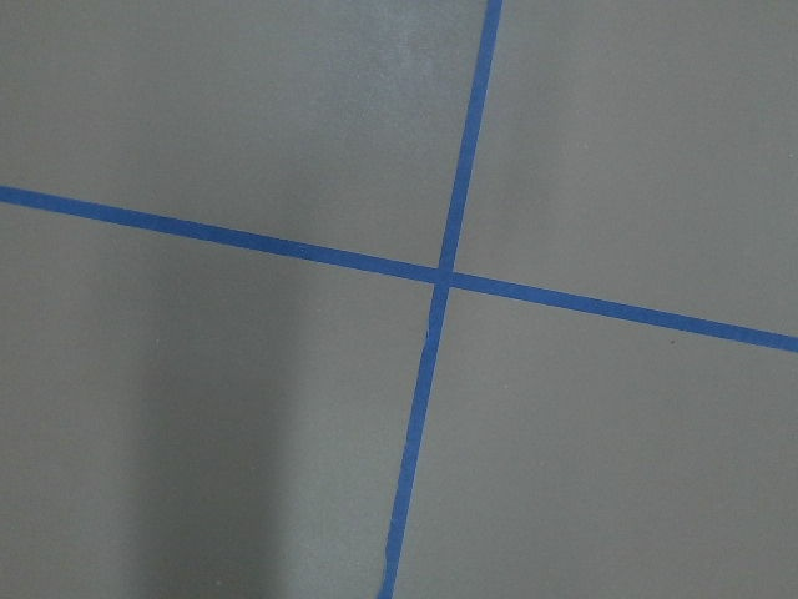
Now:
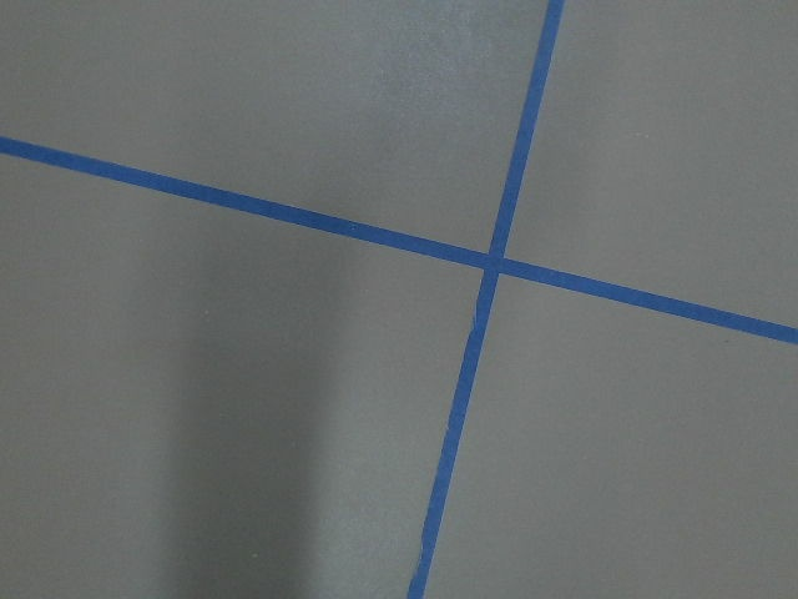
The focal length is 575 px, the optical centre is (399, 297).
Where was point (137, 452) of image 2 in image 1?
[93, 486]
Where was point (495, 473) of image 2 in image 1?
[455, 484]
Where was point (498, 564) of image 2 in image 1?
[462, 574]
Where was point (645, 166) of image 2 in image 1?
[585, 176]
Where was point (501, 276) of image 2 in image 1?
[452, 289]
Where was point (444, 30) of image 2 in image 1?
[383, 50]
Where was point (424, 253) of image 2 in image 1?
[374, 271]
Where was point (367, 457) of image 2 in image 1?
[327, 476]
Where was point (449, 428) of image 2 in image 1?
[407, 443]
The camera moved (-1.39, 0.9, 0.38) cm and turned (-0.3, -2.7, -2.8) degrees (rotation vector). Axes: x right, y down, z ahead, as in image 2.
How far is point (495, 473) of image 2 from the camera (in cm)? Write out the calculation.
Match in image 1: (455, 484)
Lens distortion: small
Corrected for the turn = (455, 484) rotated by (0.3, 2.7, 2.8) degrees = (473, 485)
Shift in x = 473 - 495 = -22 px
Pixels from centre = 473 - 399 = 74 px
Depth = (focal length * move right - pixels from centre * move ahead) / shift = (575 * (-1.39) - 74 * 0.38) / (-22) = (-799.25 - 28.12) / (-22) = -827.37 / (-22) = 37.6 cm
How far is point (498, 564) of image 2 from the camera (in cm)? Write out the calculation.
Match in image 1: (462, 574)
Lens distortion: small
Corrected for the turn = (462, 574) rotated by (0.3, 2.7, 2.8) degrees = (476, 575)
Shift in x = 476 - 498 = -22 px
Pixels from centre = 476 - 399 = 77 px
Depth = (focal length * move right - pixels from centre * move ahead) / shift = (575 * (-1.39) - 77 * 0.38) / (-22) = (-799.25 - 29.26) / (-22) = -828.51 / (-22) = 37.7 cm
